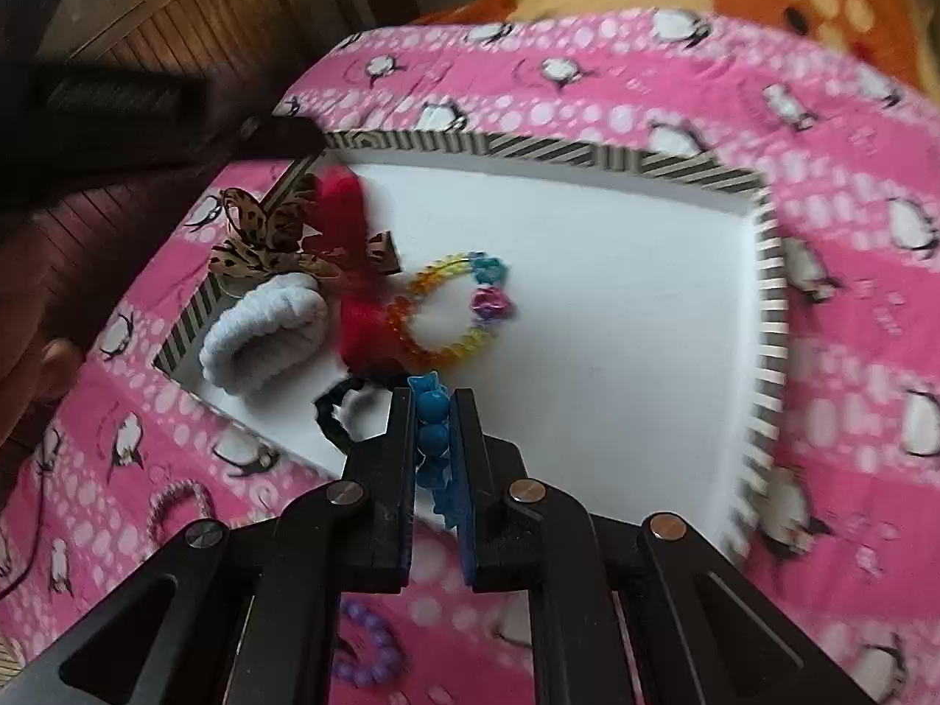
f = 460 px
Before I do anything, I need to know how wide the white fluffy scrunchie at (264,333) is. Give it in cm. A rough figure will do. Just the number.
5
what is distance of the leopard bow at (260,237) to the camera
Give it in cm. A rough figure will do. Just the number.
28
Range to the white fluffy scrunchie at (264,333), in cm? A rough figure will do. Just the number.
24
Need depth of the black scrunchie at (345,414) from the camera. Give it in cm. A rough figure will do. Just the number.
24
